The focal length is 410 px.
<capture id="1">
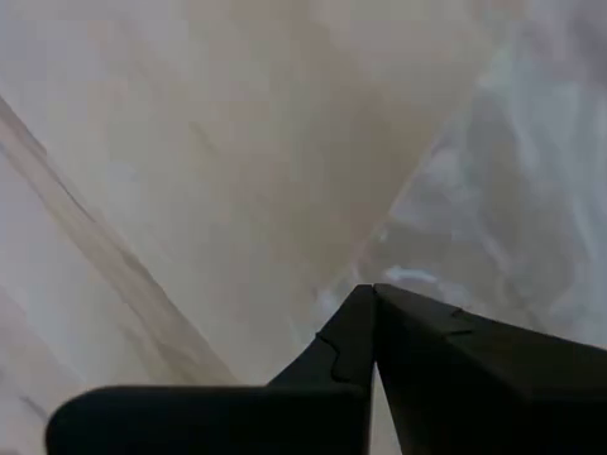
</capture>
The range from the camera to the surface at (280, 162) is 120 millimetres.
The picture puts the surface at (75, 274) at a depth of 134 millimetres.
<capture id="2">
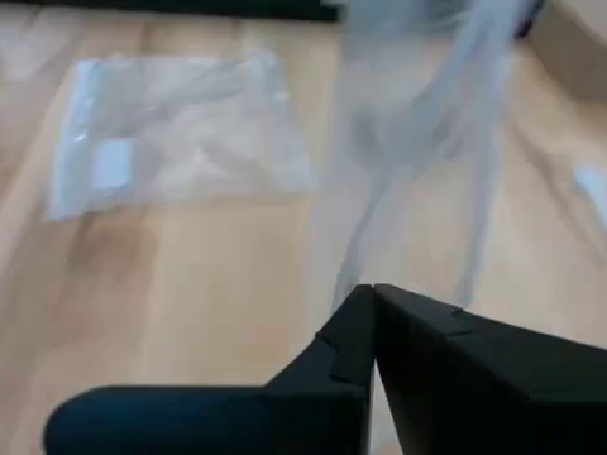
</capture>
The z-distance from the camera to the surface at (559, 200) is 278 millimetres.
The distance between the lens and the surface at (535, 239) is 254 millimetres.
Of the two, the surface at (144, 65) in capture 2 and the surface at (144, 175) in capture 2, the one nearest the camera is the surface at (144, 175) in capture 2.
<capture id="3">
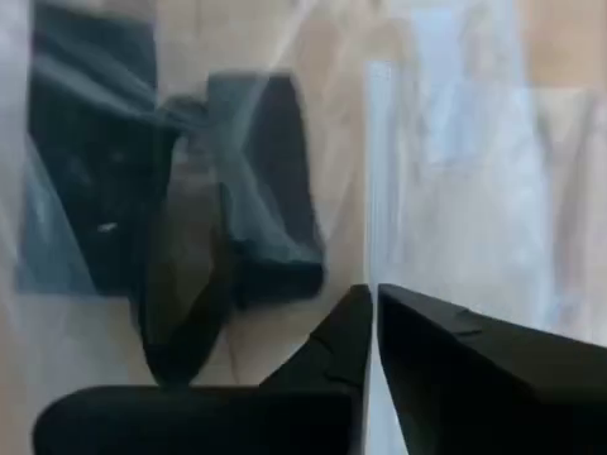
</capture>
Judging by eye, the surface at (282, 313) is 108 millimetres from the camera.
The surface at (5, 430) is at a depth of 88 millimetres.
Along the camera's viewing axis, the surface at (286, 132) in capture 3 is 107 millimetres out.
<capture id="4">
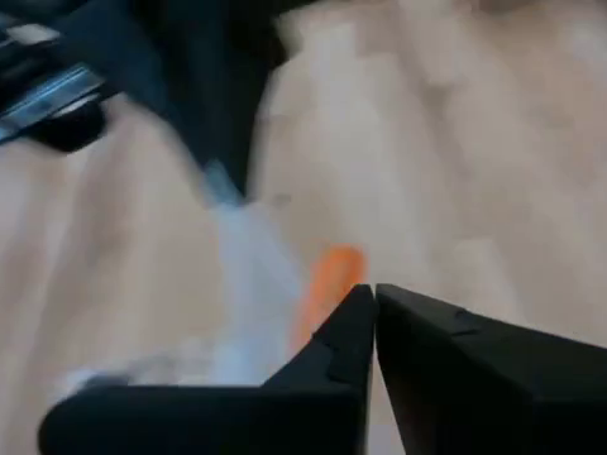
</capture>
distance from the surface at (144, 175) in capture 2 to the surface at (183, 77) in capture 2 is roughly 112 millimetres
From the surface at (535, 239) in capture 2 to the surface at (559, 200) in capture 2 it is 49 millimetres.
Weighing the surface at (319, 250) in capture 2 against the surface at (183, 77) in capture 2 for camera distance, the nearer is the surface at (319, 250) in capture 2.
